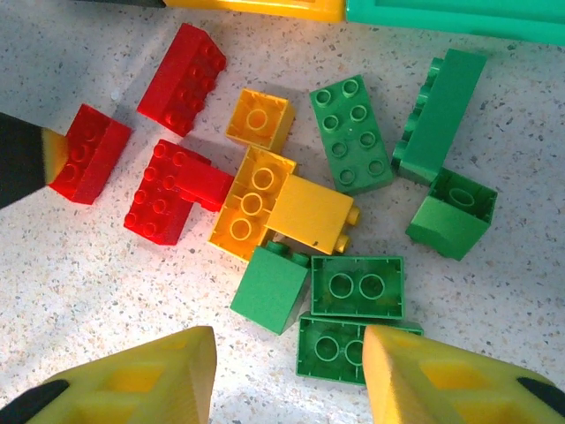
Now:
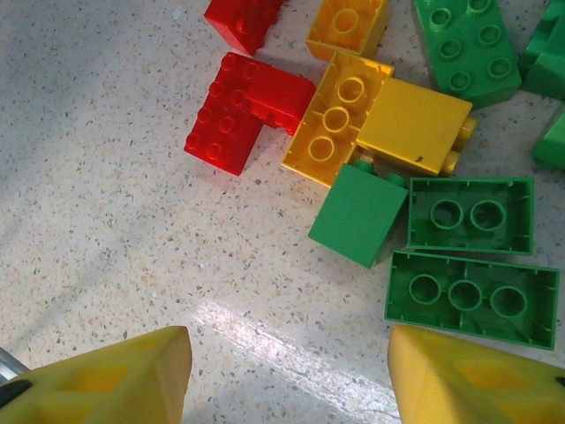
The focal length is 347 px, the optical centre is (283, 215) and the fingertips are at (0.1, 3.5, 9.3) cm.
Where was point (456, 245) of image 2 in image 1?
[349, 311]
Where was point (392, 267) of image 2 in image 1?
[300, 331]
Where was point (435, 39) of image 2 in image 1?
[328, 139]
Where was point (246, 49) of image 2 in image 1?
[177, 133]
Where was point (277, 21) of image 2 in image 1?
[204, 108]
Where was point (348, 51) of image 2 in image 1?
[259, 146]
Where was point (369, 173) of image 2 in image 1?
[277, 254]
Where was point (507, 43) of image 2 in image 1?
[380, 147]
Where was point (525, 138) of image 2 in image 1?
[404, 216]
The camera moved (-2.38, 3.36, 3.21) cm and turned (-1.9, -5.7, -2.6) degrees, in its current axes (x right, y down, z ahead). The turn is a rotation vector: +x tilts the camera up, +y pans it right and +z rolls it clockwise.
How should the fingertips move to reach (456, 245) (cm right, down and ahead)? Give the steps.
Match in image 1: (349, 311)
Lens distortion: small
Without the rotation = (349, 311) rotated by (1.9, 5.7, 2.6) degrees = (381, 305)
Disparity in x = 381 - 456 = -75 px
Pixels from centre = 381 - 283 = 98 px
Depth = (focal length * move right - pixels from centre * move ahead) / disparity = (347 * (-2.38) - 98 * 3.21) / (-75) = (-825.86 - 314.58) / (-75) = -1140.44 / (-75) = 15.2 cm
Right of the camera = (x - centre x) * depth / focal length = (456 - 283) * 15.2 / 347 = 7.6 cm
Down from the camera = (y - centre y) * depth / focal length = (245 - 215) * 15.2 / 347 = 1.3 cm
From the fingertips = (right, down, depth) - fingertips = (7.6, 1.3, 15.2) - (0.1, 3.5, 9.3) = (7.5, -2.2, 5.9) cm
Is that point where the fingertips would close? no
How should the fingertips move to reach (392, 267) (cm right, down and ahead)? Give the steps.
Match in image 1: (300, 331)
Lens distortion: small
Without the rotation = (300, 331) rotated by (1.9, 5.7, 2.6) degrees = (329, 321)
Disparity in x = 329 - 392 = -63 px
Pixels from centre = 329 - 283 = 46 px
Depth = (focal length * move right - pixels from centre * move ahead) / disparity = (347 * (-2.38) - 46 * 3.21) / (-63) = (-825.86 - 147.66) / (-63) = -973.52 / (-63) = 15.5 cm
Right of the camera = (x - centre x) * depth / focal length = (392 - 283) * 15.5 / 347 = 4.9 cm
Down from the camera = (y - centre y) * depth / focal length = (267 - 215) * 15.5 / 347 = 2.3 cm
From the fingertips = (right, down, depth) - fingertips = (4.9, 2.3, 15.5) - (0.1, 3.5, 9.3) = (4.8, -1.2, 6.2) cm
Is that point where the fingertips would close? no
